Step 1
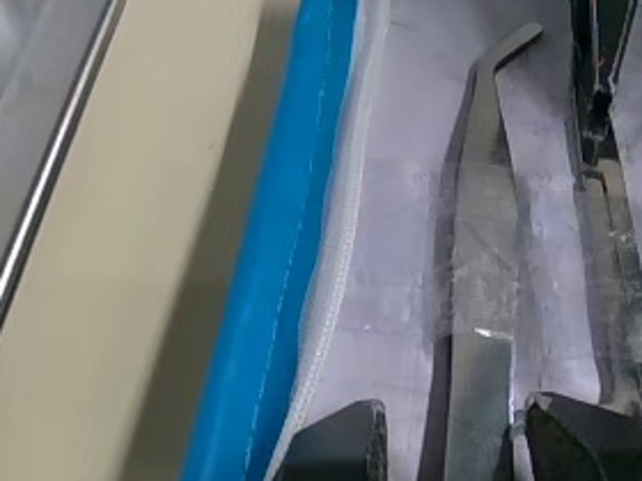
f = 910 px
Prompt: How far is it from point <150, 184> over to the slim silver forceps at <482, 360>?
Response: Approximately 6.9 centimeters.

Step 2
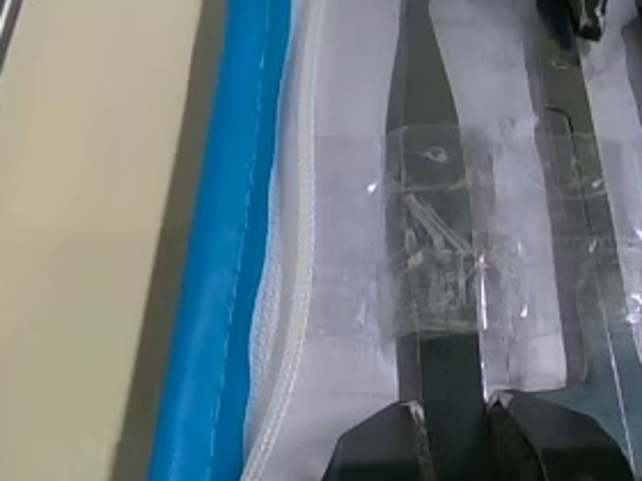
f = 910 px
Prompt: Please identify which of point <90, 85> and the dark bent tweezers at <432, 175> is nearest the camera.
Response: The dark bent tweezers at <432, 175>.

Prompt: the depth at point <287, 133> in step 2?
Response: Point <287, 133> in step 2 sits about 12.8 centimeters away.

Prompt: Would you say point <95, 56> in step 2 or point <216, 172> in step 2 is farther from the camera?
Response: Probably point <95, 56> in step 2.

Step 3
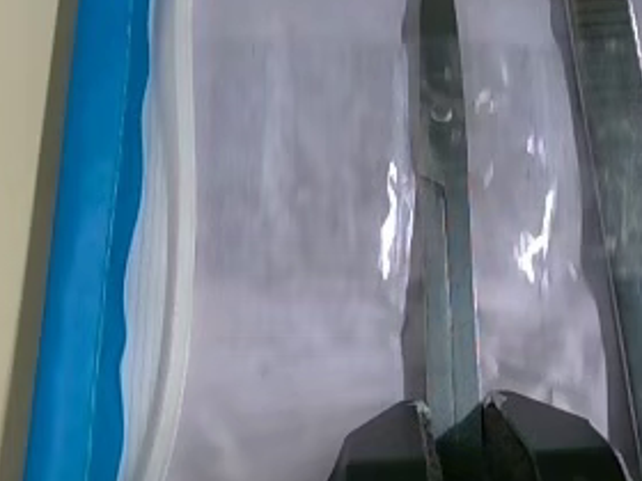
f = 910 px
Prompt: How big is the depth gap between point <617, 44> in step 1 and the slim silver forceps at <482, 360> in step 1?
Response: 3.6 centimeters.

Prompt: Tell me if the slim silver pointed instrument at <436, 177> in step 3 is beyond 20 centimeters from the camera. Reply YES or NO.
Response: NO

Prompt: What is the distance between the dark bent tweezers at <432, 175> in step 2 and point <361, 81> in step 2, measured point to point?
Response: Roughly 2.1 centimeters.

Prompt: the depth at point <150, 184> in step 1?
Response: I'd estimate 15.5 centimeters.

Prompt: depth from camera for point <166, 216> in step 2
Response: Point <166, 216> in step 2 sits about 13.4 centimeters away.

